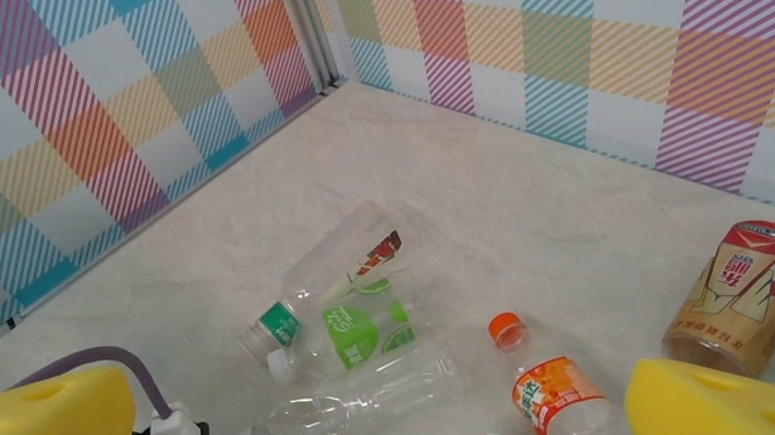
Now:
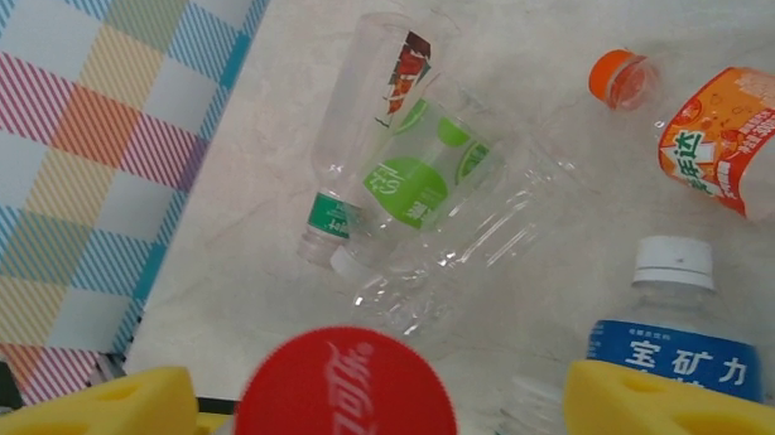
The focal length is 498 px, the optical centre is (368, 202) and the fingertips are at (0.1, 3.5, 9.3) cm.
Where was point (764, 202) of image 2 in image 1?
out of view
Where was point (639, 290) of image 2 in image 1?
out of view
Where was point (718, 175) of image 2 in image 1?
[540, 413]
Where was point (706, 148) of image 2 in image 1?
[539, 395]
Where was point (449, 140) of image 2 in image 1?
[395, 316]
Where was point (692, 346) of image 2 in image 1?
out of view
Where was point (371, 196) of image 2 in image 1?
[323, 325]
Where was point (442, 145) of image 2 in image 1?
[389, 317]
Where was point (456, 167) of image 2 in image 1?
[390, 334]
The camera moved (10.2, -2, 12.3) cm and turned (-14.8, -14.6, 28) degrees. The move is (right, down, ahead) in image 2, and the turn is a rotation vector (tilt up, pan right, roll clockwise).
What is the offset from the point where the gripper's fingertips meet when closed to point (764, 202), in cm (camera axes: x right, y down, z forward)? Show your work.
Same point in image 1: out of view, so can't triangulate
Depth ≈ 20.3 cm
Right of the camera ≈ 16.3 cm
Down from the camera ≈ 0.0 cm
Offset = (right, down, depth) − fingertips = (16.3, 0.0, 20.3) − (0.1, 3.5, 9.3) = (16.2, -3.5, 11.0) cm
If I closed now, would that point be between the fingertips? no
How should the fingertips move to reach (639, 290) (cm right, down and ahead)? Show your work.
Same point in image 1: out of view, so can't triangulate
Depth ≈ 22.7 cm
Right of the camera ≈ 12.5 cm
Down from the camera ≈ 4.1 cm
Offset = (right, down, depth) − fingertips = (12.5, 4.1, 22.7) − (0.1, 3.5, 9.3) = (12.4, 0.6, 13.4) cm
If I closed now, would that point be between the fingertips? no
